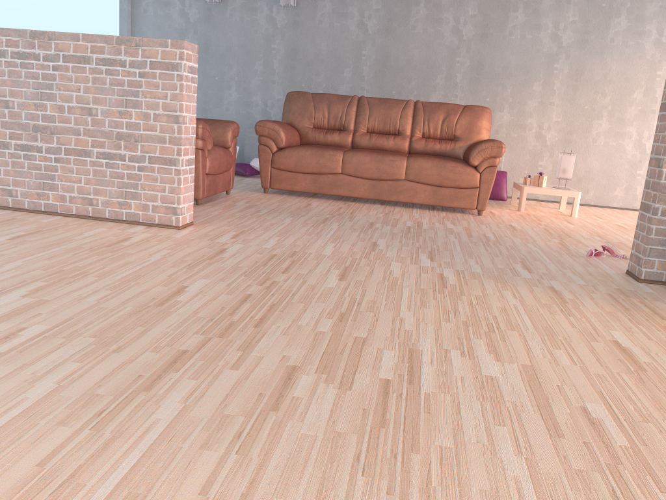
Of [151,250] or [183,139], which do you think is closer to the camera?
[151,250]

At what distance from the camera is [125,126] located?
331cm

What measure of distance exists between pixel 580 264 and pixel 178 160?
241 centimetres

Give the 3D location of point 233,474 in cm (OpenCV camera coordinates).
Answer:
(-20, 44, 114)

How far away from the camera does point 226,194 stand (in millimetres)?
4997

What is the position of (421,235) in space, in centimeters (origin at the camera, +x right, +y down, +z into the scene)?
(59, -10, 386)

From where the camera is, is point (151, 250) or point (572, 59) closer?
point (151, 250)

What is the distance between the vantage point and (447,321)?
7.09 feet

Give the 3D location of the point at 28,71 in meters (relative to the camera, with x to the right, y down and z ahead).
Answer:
(-1.76, -1.03, 3.33)

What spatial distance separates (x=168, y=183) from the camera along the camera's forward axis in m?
3.34

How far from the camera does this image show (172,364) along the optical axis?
1609 millimetres

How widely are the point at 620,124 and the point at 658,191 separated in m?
3.79

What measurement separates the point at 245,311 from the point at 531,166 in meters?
5.24

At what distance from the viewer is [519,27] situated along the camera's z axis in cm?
623

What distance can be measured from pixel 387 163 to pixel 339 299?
288 cm

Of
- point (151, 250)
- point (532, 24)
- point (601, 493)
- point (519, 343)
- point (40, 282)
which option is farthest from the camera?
point (532, 24)

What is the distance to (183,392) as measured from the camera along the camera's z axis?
1452mm

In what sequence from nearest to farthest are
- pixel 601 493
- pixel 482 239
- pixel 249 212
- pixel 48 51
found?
pixel 601 493 < pixel 48 51 < pixel 482 239 < pixel 249 212

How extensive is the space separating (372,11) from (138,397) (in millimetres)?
5921

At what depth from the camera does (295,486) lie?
1.12 metres

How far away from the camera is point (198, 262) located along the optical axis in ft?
8.88

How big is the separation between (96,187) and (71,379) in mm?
2193
